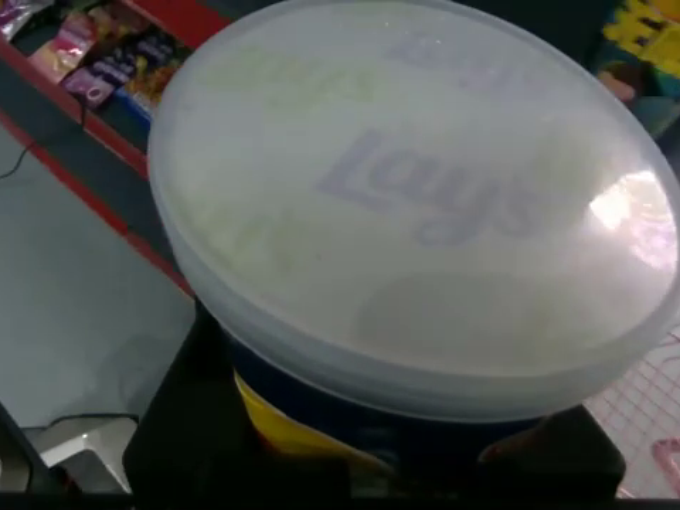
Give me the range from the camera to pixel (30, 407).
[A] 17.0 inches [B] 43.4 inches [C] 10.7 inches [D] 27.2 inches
B
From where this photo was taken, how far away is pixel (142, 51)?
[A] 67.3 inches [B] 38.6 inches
B
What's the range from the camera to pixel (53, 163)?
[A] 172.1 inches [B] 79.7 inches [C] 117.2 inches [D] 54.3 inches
D
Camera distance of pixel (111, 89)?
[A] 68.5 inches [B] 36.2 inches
B
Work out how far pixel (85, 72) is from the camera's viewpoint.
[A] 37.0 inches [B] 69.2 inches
A
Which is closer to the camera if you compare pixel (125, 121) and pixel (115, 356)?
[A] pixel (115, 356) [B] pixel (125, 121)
B
